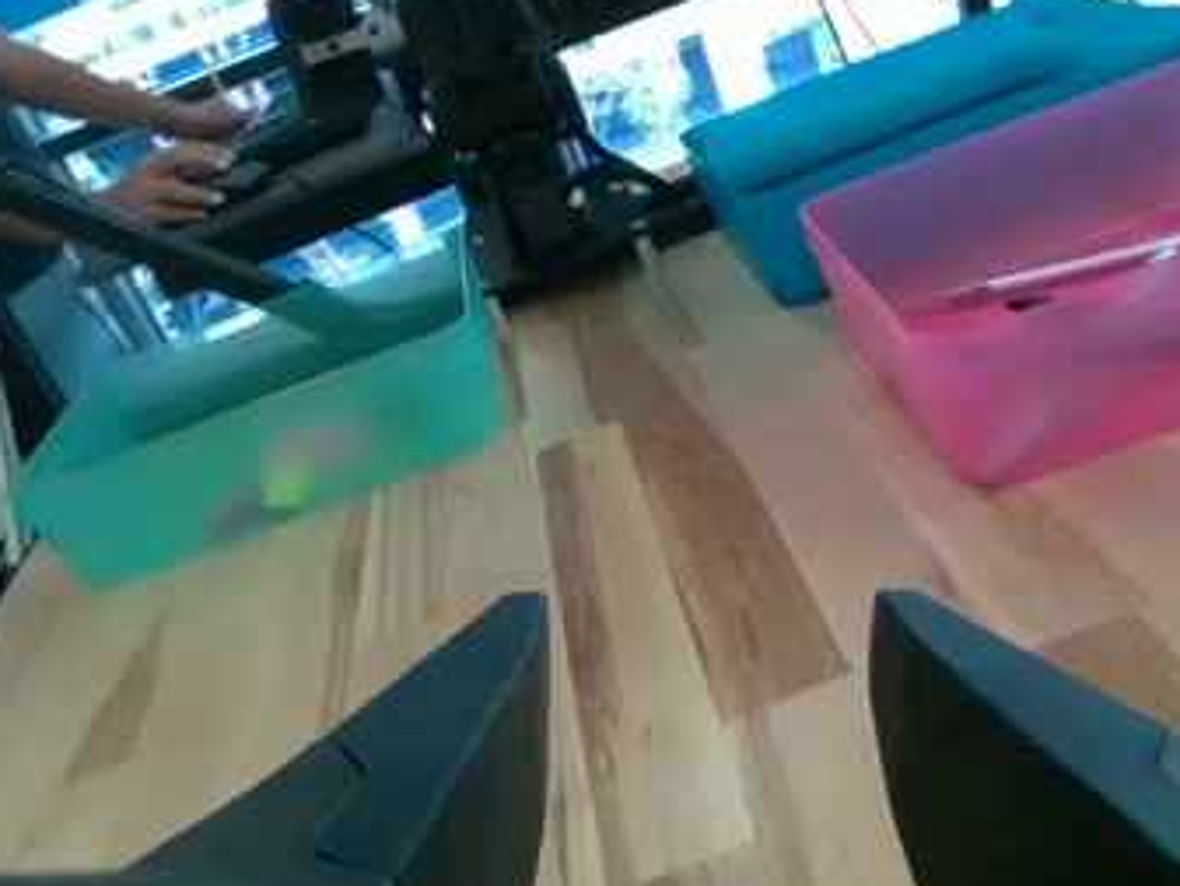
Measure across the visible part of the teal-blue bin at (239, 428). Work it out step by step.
Actual size ≈ 24.8 cm
Opposite edges: (22, 510), (489, 330)
Size in pixels = √((489 - 22)² + (510 - 330)²) = 500 px
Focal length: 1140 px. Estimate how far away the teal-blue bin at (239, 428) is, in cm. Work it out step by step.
Depth = focal length × actual size / size in pixels = 1140 × 24.8 / 500 = 56.5 cm
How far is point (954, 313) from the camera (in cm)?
53.2
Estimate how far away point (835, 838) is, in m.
0.300
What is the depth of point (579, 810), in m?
0.340
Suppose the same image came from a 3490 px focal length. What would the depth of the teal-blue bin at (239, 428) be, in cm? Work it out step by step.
Depth = focal length × actual size / size in pixels = 3490 × 24.8 / 500 = 173.1 cm
